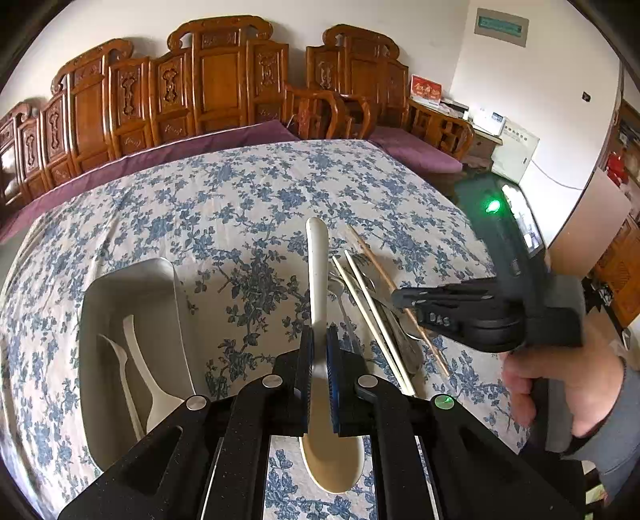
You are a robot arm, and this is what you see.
For the surface at (338,107) versus the surface at (218,384), closer to the camera is the surface at (218,384).
Out of the surface at (379,103) and the surface at (140,283), closest to the camera is the surface at (140,283).
The extra depth of the surface at (386,358) over the surface at (530,242) is 0.145 meters.
